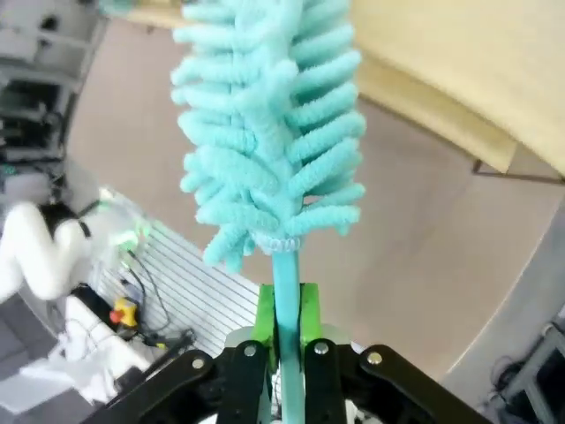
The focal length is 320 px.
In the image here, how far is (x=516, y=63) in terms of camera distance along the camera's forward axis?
0.192 m

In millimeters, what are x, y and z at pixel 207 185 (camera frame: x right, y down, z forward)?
(-28, -12, 115)

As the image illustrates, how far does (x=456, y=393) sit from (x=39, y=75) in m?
3.167

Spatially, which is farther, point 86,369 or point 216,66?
point 86,369

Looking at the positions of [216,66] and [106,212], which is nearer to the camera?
[216,66]

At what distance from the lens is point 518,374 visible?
1234 mm

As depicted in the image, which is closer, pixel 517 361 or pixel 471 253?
pixel 471 253

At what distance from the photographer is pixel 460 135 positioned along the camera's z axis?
1.219 feet

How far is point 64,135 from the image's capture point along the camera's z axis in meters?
1.904

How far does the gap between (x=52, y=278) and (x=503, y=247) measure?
3.281ft

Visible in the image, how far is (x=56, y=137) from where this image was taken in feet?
6.094

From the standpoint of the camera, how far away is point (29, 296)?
8.353ft

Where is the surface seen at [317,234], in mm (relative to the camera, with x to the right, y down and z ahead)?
(68, 33, 628)

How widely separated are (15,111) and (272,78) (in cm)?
228.3

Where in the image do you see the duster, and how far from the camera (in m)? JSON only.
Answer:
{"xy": [269, 132], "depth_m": 0.096}

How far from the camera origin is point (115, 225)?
88.2cm

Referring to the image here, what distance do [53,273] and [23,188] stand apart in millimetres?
1794

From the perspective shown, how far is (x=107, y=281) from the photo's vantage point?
1.024 m
